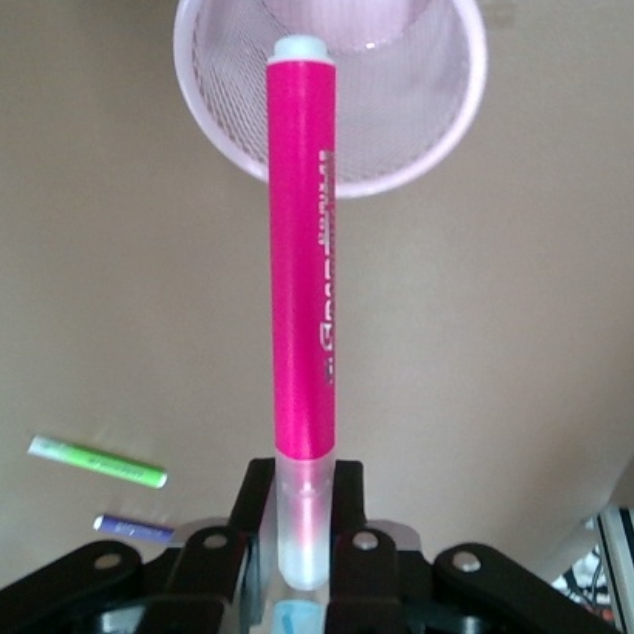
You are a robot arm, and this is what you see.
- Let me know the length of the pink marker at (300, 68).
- approx. 5.1 inches
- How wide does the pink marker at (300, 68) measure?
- approx. 0.5 inches
